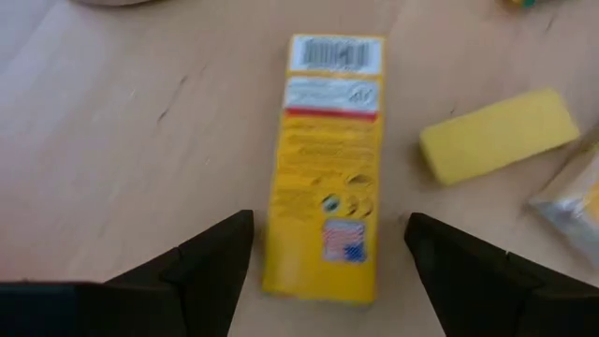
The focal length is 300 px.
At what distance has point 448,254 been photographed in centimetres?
8.1

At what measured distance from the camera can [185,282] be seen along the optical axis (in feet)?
0.20

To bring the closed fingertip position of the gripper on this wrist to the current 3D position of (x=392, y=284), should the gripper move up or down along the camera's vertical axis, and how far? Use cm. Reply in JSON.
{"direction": "down", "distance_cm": 2.0}

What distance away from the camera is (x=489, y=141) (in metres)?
0.10

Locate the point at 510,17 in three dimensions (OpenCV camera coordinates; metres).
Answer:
(0.086, -0.064, 0.124)

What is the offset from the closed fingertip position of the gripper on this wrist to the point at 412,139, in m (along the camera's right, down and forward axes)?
(0.032, -0.031, 0.005)

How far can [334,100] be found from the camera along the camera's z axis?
0.335 ft

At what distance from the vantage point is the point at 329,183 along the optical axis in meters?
0.10

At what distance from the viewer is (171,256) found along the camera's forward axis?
69 mm

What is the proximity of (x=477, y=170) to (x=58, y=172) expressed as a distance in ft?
0.51

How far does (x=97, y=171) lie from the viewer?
0.12 metres

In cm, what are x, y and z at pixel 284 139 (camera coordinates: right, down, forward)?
(-0.6, -1.1, 10.1)

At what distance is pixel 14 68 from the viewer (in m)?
0.13

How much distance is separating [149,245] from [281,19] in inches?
4.10

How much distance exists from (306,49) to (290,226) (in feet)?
0.20

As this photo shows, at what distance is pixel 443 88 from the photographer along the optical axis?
0.12 metres

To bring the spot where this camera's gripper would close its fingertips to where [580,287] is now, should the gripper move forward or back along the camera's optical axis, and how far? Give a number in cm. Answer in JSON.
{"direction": "back", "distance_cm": 5.1}

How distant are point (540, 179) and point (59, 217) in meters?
0.18

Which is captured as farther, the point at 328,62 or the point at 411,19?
the point at 411,19

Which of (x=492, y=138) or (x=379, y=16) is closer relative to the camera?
(x=492, y=138)

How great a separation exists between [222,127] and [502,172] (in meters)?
0.11

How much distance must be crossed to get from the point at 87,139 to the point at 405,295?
133 millimetres

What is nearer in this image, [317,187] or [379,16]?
[317,187]

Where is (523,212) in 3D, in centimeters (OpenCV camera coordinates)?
(7.9, 1.5, 10.8)

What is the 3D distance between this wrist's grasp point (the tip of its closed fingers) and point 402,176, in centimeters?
3.2
